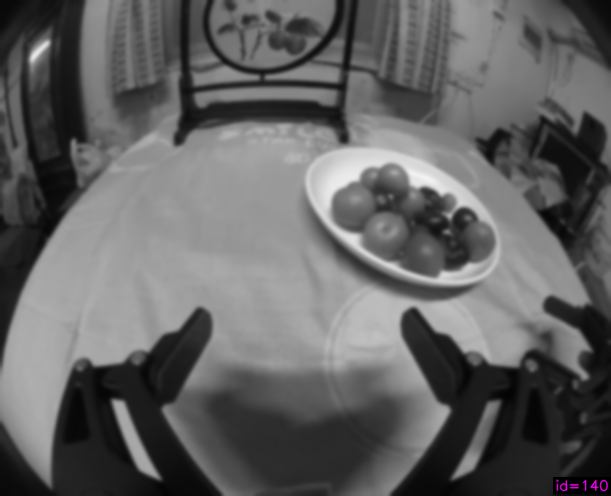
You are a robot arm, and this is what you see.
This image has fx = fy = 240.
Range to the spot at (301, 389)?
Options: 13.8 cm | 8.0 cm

13.8 cm

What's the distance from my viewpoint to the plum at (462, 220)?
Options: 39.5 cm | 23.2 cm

23.2 cm

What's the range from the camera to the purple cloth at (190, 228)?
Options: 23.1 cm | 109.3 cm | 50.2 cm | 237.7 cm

23.1 cm

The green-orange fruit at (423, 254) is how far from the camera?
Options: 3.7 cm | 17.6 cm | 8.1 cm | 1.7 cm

17.6 cm

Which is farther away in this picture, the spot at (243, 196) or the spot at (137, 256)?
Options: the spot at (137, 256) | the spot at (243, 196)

the spot at (243, 196)

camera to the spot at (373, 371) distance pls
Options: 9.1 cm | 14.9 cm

14.9 cm

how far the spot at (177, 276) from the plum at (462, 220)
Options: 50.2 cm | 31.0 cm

31.0 cm

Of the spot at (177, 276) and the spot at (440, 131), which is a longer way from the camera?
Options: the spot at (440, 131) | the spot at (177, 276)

the spot at (440, 131)

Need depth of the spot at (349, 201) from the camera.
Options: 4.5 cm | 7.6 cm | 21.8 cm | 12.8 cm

21.8 cm

